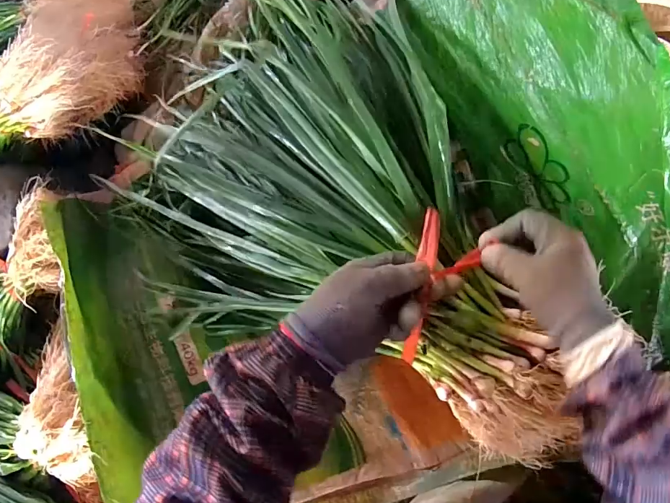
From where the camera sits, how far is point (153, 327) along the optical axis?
58.8cm

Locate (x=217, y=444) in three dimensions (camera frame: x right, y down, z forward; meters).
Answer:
(-0.089, 0.136, 0.293)

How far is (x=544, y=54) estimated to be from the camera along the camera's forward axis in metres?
0.322

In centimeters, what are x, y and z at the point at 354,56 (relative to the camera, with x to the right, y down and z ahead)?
(1.5, -21.8, 46.2)

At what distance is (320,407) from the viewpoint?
0.313 m

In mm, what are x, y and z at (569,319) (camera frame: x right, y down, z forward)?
(166, 45, 281)

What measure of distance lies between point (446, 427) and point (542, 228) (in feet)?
1.021

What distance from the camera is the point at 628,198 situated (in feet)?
1.111

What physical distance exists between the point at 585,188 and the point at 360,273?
0.229 metres

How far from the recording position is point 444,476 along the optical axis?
498 millimetres

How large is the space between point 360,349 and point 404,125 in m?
0.230

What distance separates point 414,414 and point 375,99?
381 mm

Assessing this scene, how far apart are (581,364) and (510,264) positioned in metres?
0.095

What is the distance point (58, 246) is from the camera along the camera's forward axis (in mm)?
504

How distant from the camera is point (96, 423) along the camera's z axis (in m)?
0.448

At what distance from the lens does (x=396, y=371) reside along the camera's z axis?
0.542 meters

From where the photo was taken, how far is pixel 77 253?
600 millimetres
